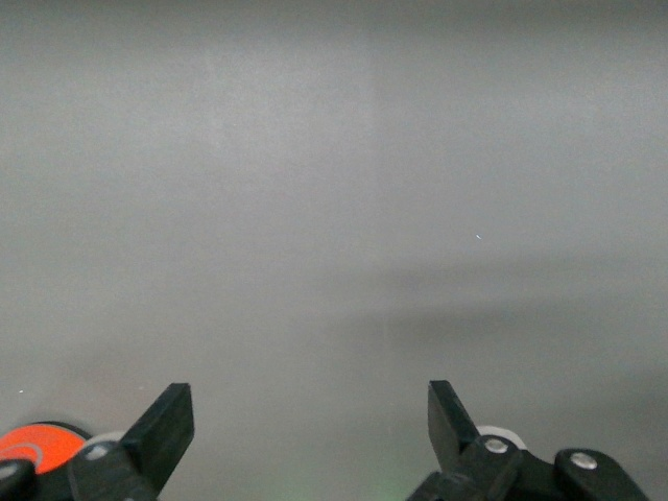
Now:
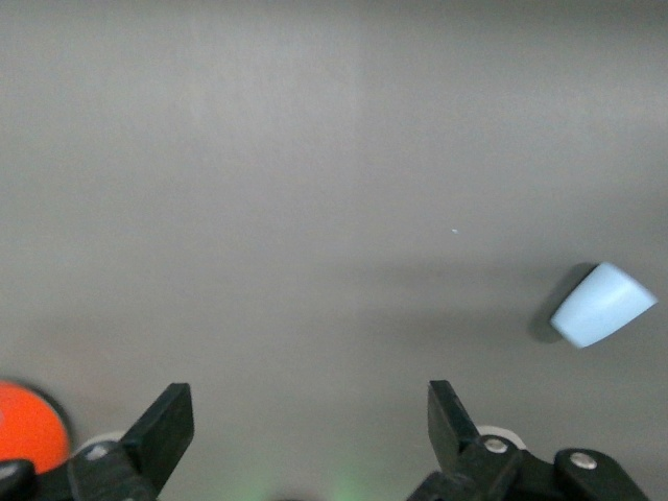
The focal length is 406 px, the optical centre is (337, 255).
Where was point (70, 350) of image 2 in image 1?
[105, 386]
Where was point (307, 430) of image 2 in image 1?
[346, 448]
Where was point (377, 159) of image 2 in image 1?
[396, 172]
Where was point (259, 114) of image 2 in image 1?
[277, 139]
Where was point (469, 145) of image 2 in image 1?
[485, 152]
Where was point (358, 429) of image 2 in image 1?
[397, 442]
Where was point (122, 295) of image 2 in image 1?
[154, 328]
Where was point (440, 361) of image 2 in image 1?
[475, 367]
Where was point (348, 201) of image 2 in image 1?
[370, 217]
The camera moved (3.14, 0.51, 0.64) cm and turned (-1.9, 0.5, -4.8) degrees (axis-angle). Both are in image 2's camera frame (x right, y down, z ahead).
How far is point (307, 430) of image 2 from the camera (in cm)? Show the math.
Match in image 1: (346, 448)
Lens distortion: small
With the camera's turn undone = (346, 448) rotated by (1.9, -0.5, 4.8) degrees = (327, 432)
Parallax in x = 327 - 307 = 20 px
Pixels from centre = 327 - 337 = -10 px
Depth = (focal length · move right - pixels from centre · move ahead) / parallax = (406 · 3.14 - (-10) · 0.64) / 20 = (1274.84 - (-6.4)) / 20 = 1281.24 / 20 = 64.1 cm
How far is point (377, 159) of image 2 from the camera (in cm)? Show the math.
Match in image 1: (396, 172)
Lens distortion: small
With the camera's turn undone = (396, 172) rotated by (1.9, -0.5, 4.8) degrees = (400, 163)
Parallax in x = 400 - 377 = 23 px
Pixels from centre = 400 - 337 = 63 px
Depth = (focal length · move right - pixels from centre · move ahead) / parallax = (406 · 3.14 - 63 · 0.64) / 23 = (1274.84 - 40.32) / 23 = 1234.52 / 23 = 53.7 cm
